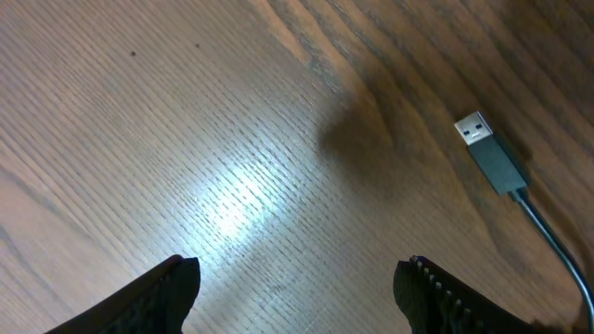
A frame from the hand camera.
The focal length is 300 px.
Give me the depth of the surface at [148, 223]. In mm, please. Roughly 194 mm.
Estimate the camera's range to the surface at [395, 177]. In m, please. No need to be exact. Roughly 0.16 m.
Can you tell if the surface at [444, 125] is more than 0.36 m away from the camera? Nope.
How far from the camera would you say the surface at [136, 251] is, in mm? Roughly 201 mm.
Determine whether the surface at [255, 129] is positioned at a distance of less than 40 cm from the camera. Yep.
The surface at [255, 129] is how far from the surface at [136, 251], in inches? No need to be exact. Roughly 5 in.
